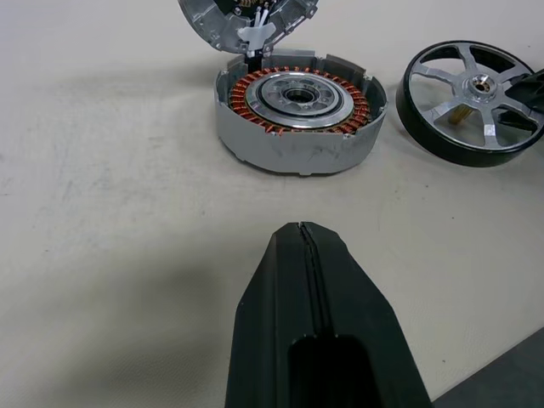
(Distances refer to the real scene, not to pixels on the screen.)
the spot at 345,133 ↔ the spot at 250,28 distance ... 9 cm
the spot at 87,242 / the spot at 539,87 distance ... 25 cm
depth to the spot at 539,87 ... 19 cm
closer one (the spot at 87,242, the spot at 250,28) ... the spot at 87,242
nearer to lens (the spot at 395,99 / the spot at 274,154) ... the spot at 274,154
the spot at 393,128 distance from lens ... 21 cm
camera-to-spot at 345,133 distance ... 15 cm
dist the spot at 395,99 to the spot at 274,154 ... 12 cm
